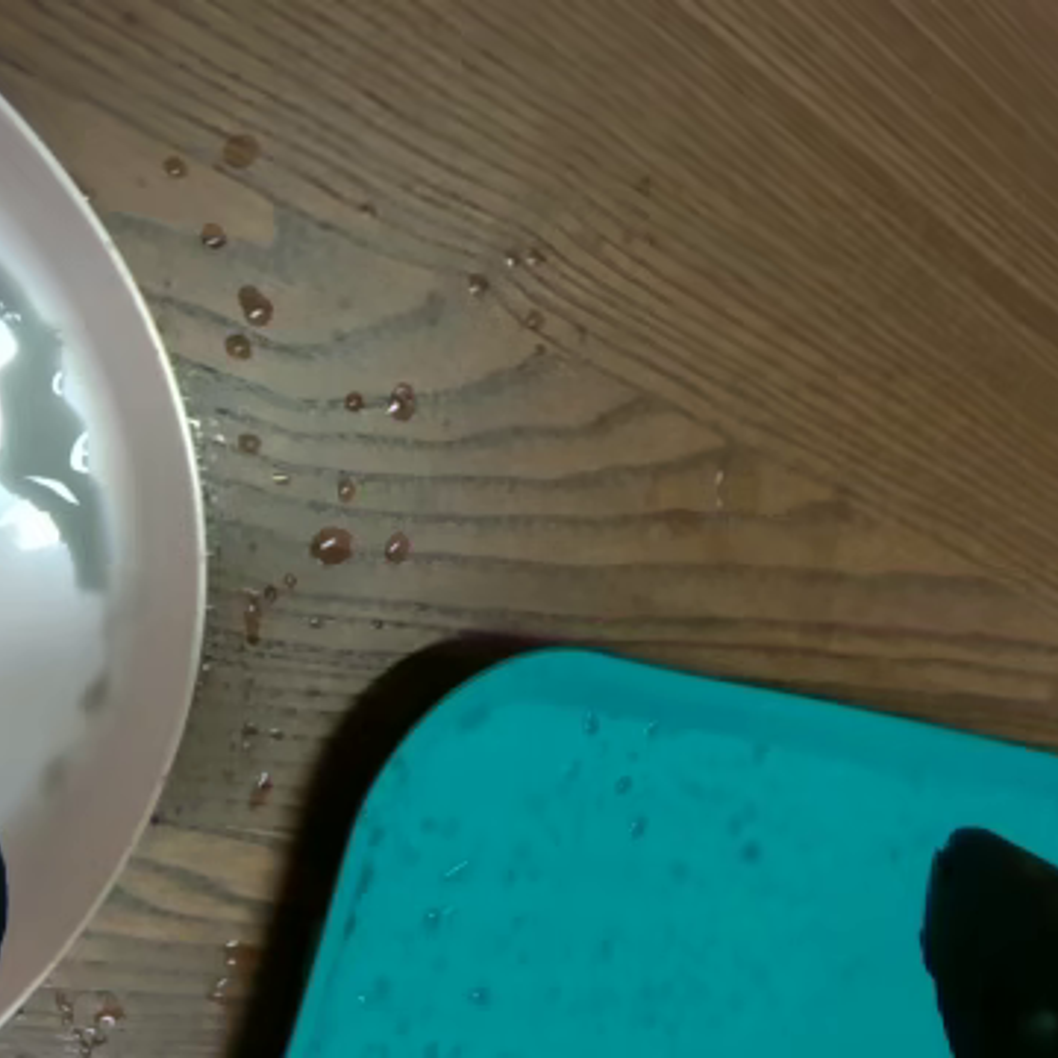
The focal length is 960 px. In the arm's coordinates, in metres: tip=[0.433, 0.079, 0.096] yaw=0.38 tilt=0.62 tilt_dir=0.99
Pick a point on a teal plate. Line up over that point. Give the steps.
Teal plate: pixel (648, 836)
Where the gripper would land: (190, 648)
Error right in the picture ≈ 0.115 m
Error up in the picture ≈ -0.062 m
Picture right, in the arm's axes = (cos(yaw), sin(yaw)) = (cos(0.38), sin(0.38)) = (0.929, 0.371)
Picture up, in the arm's axes = (-sin(yaw), cos(yaw)) = (-0.371, 0.929)
Move = error right × picture right + error up × picture up = 0.115 × (0.929, 0.371) + (-0.062) × (-0.371, 0.929) = (0.130, -0.015) m
Goal = tip + move = (0.433, 0.079) + (0.130, -0.015) = (0.563, 0.064) m
Distance to move = √(0.130² + (-0.015)²) = 0.131 m
Lined up before the move (within 0.02 m)? 0.131 ≥ 0.02, so no
